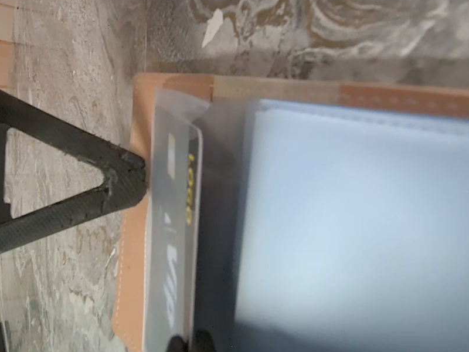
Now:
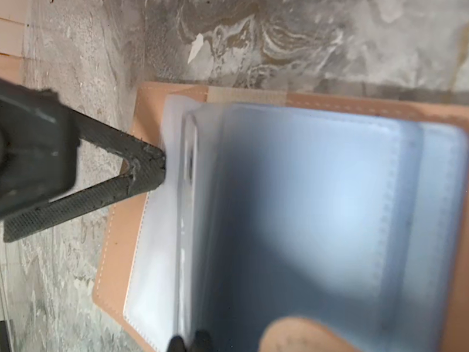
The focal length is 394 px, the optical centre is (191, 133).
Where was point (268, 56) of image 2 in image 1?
[319, 37]
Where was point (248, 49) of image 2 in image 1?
[288, 27]
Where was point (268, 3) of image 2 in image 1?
out of view
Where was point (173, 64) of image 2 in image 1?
[183, 48]
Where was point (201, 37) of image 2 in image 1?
[221, 14]
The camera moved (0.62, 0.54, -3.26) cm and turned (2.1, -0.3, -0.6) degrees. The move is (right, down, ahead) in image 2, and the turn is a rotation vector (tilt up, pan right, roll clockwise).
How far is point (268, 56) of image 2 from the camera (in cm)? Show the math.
Same point in image 1: (319, 37)
Lens distortion: small, but non-square pixels can throw off triangulation
Estimated depth ≈ 12.6 cm
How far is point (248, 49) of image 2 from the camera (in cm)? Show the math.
Same point in image 1: (288, 27)
Lens distortion: small, but non-square pixels can throw off triangulation
Estimated depth ≈ 13.5 cm
